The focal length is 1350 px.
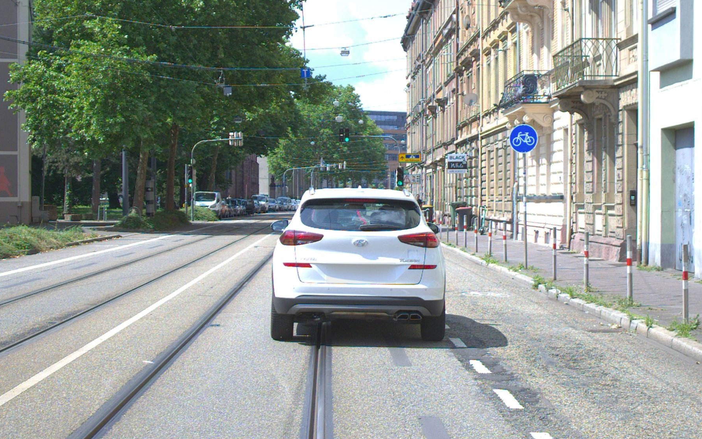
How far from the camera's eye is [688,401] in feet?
34.8

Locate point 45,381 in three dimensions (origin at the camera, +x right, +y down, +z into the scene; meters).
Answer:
(-2.46, 1.30, 10.85)

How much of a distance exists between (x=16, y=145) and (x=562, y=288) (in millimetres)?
43882

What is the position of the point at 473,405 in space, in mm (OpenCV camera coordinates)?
(920, 1383, 10117)

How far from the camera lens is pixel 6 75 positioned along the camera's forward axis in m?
61.8

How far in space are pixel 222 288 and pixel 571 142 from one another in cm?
1835

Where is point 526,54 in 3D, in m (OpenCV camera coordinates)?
(6.28, -5.85, 48.06)

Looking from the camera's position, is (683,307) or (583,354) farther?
(683,307)

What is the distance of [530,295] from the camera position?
855 inches

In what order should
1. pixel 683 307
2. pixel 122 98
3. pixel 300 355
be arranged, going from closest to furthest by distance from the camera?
pixel 300 355 → pixel 683 307 → pixel 122 98

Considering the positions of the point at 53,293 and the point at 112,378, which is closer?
the point at 112,378

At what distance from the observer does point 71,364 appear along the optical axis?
11.9 meters

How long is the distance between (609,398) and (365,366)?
250 cm

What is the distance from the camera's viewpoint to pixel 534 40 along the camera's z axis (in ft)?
149

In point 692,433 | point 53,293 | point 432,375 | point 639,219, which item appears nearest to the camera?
point 692,433

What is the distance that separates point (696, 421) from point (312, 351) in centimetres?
494

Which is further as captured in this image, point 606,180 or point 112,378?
point 606,180

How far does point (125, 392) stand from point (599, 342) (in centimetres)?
619

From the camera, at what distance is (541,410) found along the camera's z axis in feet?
32.9

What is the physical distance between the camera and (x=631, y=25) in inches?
1198

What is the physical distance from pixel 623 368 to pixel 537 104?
27.0 m

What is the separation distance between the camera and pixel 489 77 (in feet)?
196

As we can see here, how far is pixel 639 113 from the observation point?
30016 mm
